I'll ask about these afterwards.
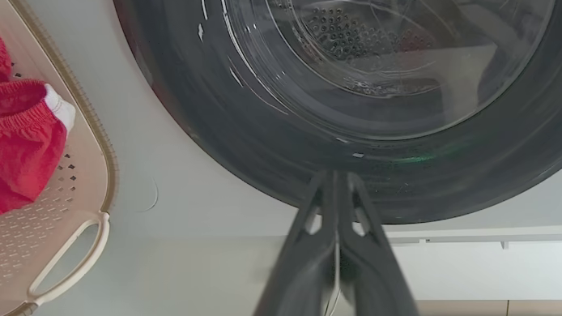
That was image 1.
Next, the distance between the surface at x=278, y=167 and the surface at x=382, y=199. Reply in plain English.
In the real scene, the surface at x=278, y=167 and the surface at x=382, y=199 are separated by 11.4 centimetres, point to point.

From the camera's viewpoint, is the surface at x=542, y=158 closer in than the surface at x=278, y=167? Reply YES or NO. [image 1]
YES

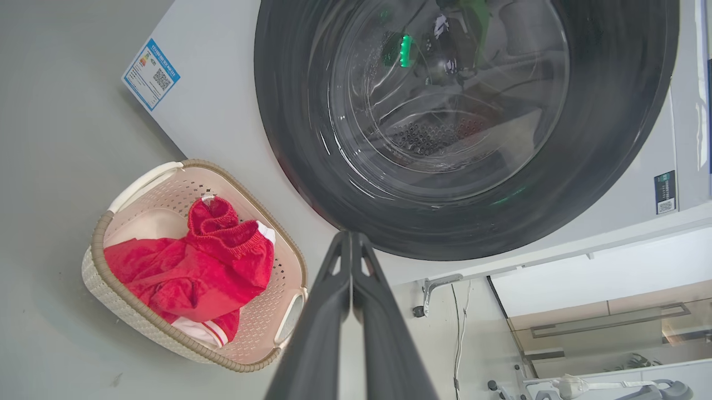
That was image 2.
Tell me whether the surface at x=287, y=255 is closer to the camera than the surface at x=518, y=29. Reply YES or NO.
NO

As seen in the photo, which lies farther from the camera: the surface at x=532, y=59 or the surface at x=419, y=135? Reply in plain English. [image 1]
Of the two, the surface at x=532, y=59 and the surface at x=419, y=135, the farther is the surface at x=419, y=135.

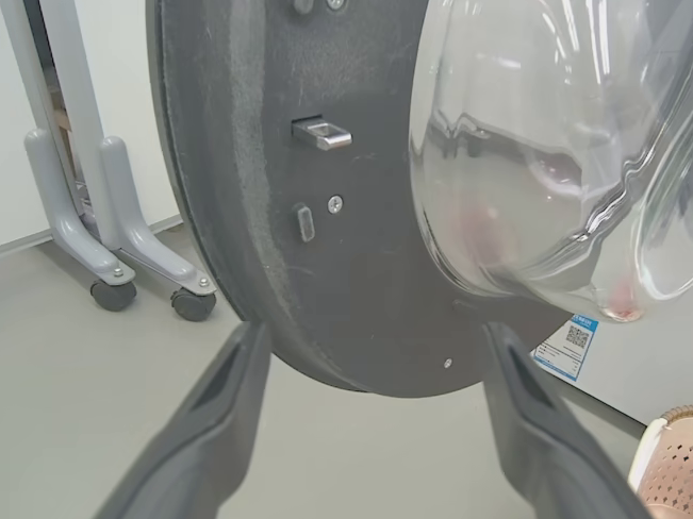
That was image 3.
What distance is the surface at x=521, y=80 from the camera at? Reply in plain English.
Relative to the camera, the surface at x=521, y=80 sits at a depth of 18.8 centimetres.

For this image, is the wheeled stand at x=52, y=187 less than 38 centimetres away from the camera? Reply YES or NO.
NO

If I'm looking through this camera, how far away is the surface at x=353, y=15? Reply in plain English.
From the viewpoint of this photo, the surface at x=353, y=15 is 16.1 centimetres away.

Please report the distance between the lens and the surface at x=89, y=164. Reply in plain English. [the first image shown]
The estimated depth of the surface at x=89, y=164 from the camera is 44.5 centimetres.

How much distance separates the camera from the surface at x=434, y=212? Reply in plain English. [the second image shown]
Measured from the camera, the surface at x=434, y=212 is 39.7 centimetres away.

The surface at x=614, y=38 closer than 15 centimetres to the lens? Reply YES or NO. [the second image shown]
NO

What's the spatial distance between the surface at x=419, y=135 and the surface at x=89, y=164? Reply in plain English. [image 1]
The estimated distance from the surface at x=89, y=164 to the surface at x=419, y=135 is 34.2 centimetres.

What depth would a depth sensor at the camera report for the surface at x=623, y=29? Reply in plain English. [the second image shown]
In camera coordinates, the surface at x=623, y=29 has a depth of 23.1 centimetres.

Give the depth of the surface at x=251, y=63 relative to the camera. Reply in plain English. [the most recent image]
The distance from the camera to the surface at x=251, y=63 is 15.1 centimetres.

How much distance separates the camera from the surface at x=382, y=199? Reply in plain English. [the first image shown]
The surface at x=382, y=199 sits 41.3 centimetres from the camera.

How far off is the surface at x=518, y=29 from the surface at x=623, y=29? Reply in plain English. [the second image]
Between the surface at x=623, y=29 and the surface at x=518, y=29, the distance is 9.7 centimetres.

